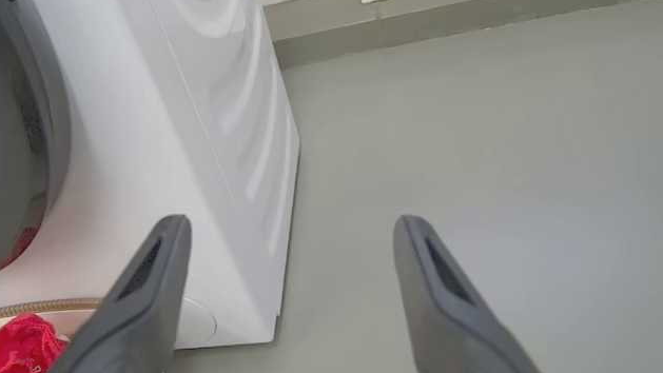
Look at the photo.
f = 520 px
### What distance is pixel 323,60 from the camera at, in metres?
About 1.337 metres.

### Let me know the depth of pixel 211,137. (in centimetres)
Close to 52.8 centimetres.

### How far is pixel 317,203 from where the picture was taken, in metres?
Approximately 0.890 metres.

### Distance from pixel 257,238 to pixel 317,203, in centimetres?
It comes to 26.2 centimetres.

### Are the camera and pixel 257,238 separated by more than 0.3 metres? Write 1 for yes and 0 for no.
1

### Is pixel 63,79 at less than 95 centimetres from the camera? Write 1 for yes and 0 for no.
1

